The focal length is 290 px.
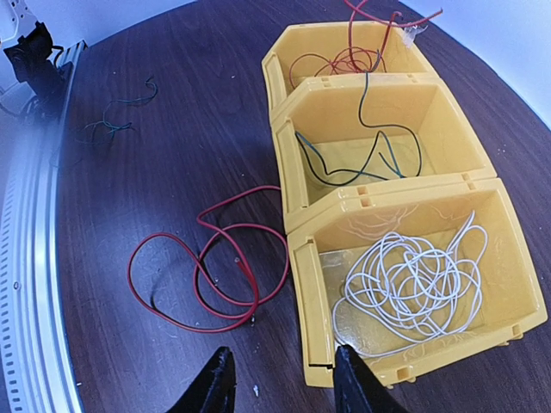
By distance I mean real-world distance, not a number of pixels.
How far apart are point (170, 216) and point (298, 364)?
0.619 ft

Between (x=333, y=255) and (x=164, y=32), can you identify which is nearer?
(x=333, y=255)

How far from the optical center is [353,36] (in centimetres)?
31.5

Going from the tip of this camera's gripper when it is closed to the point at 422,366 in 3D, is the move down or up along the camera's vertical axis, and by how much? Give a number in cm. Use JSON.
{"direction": "down", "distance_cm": 4.0}

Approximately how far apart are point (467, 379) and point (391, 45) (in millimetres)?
379

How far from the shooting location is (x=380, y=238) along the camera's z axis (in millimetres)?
240

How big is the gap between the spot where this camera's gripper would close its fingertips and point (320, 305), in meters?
0.106

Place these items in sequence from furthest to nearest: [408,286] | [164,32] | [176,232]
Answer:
[164,32] → [176,232] → [408,286]

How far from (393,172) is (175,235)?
23.0 cm

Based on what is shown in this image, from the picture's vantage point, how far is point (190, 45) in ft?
1.457

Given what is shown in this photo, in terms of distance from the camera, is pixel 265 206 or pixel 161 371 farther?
pixel 265 206

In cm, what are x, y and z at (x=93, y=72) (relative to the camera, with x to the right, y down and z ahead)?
(-36.6, -25.9, 45.2)

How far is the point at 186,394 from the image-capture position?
0.202ft

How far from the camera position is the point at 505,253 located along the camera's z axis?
17.5cm

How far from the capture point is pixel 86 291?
0.253 metres

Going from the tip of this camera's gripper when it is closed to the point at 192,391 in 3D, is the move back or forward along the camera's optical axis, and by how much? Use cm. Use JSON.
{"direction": "back", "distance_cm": 2.9}

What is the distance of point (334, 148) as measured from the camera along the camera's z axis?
12.01 inches

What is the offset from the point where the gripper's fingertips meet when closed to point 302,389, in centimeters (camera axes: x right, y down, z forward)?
(1.7, 9.5, 11.1)

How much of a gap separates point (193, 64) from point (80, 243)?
12.31 inches

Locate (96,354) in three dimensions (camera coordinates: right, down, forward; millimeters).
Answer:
(-180, 148, 222)

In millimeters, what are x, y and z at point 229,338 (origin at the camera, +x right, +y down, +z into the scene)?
(-43, 113, 227)

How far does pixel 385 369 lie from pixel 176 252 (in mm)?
209

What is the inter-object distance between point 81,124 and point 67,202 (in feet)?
0.490

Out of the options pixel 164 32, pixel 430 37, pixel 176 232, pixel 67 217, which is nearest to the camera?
pixel 176 232

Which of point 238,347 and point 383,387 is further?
point 238,347

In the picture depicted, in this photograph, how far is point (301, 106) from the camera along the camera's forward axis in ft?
0.855

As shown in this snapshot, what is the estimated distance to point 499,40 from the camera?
1.153 feet
